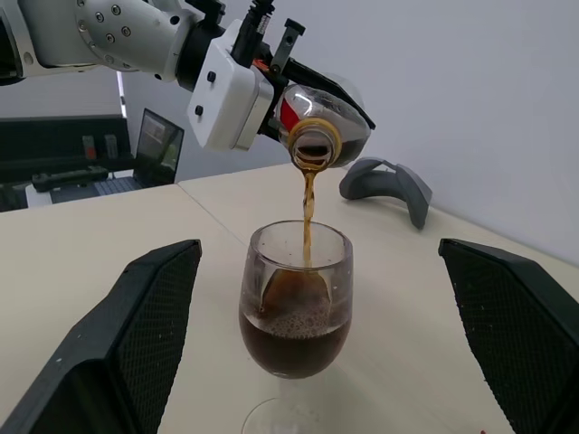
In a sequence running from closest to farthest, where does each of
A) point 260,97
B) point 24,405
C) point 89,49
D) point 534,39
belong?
1. point 24,405
2. point 260,97
3. point 89,49
4. point 534,39

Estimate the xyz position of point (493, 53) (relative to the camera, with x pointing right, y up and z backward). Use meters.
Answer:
(0.323, 0.251, -0.559)

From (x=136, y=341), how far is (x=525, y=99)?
2.117ft

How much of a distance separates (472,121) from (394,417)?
508 mm

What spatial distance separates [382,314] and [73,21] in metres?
0.365

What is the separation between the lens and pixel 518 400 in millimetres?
71

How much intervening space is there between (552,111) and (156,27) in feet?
1.806

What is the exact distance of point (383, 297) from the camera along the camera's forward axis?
0.418 meters

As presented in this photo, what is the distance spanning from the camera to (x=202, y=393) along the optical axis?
0.289 metres

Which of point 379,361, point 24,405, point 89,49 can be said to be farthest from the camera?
point 379,361

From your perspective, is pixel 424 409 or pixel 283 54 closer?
pixel 283 54

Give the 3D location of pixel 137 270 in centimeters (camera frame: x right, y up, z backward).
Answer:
(-3.0, -1.1, -7.4)

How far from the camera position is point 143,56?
0.751ft

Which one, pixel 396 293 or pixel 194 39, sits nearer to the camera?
pixel 194 39

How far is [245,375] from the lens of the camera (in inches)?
12.08

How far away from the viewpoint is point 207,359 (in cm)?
31.9

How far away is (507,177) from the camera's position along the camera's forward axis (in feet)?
1.919

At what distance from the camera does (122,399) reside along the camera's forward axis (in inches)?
2.37

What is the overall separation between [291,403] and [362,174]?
45.2 cm

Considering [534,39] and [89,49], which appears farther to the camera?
[534,39]

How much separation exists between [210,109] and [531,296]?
0.151m

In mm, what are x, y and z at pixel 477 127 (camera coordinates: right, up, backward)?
(322, 149, -604)

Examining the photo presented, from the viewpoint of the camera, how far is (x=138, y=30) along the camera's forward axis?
0.220 metres
